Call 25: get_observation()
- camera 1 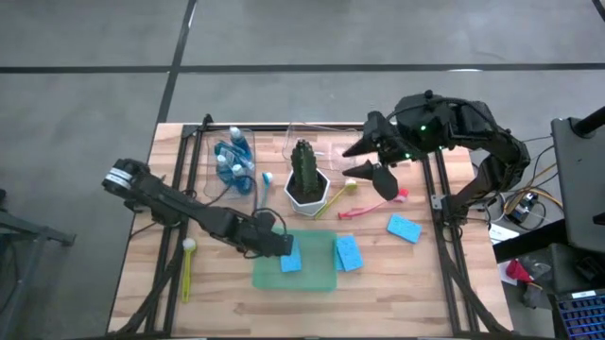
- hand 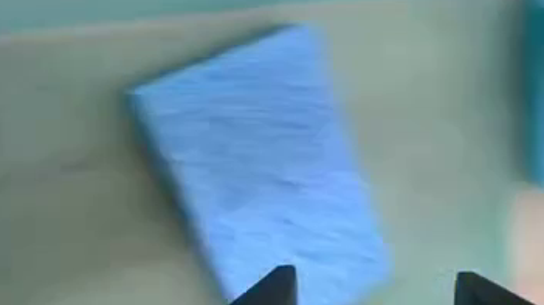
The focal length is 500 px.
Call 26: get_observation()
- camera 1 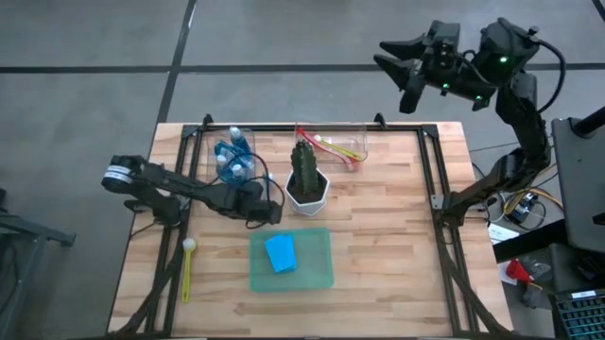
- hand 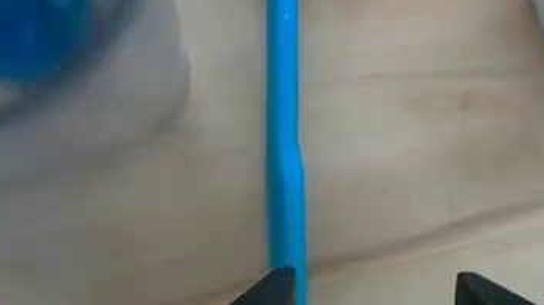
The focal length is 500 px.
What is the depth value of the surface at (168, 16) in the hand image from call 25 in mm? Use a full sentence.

The surface at (168, 16) in the hand image from call 25 is at a depth of 162 mm.

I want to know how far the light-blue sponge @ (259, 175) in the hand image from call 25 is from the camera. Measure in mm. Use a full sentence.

The distance between the lens and the light-blue sponge @ (259, 175) in the hand image from call 25 is 162 mm.

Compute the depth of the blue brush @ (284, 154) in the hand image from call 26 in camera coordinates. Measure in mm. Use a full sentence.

In camera coordinates, the blue brush @ (284, 154) in the hand image from call 26 has a depth of 155 mm.

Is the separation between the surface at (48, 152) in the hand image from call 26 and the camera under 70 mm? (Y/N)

N.

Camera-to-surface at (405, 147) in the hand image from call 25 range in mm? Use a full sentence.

Measured from the camera, the surface at (405, 147) in the hand image from call 25 is 210 mm away.

